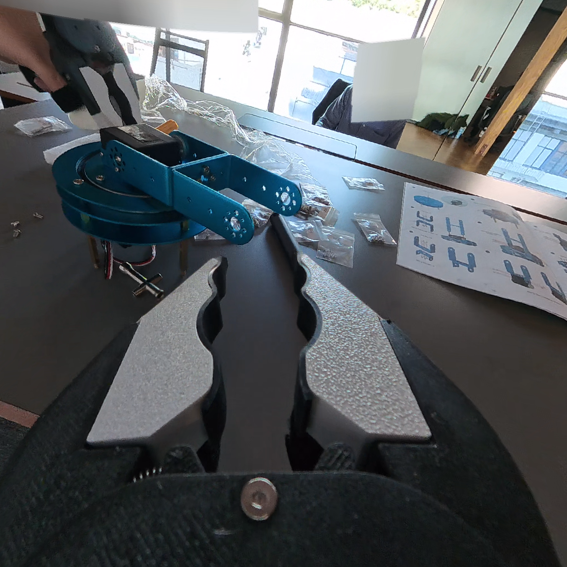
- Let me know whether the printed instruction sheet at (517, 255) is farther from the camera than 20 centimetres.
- Yep.
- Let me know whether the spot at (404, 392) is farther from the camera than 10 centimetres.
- Nope.
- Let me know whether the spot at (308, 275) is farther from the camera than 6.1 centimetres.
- Yep.
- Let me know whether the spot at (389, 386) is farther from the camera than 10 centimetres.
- Nope.
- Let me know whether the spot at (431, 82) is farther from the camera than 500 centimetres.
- Nope.
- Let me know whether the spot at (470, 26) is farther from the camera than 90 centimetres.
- Yep.
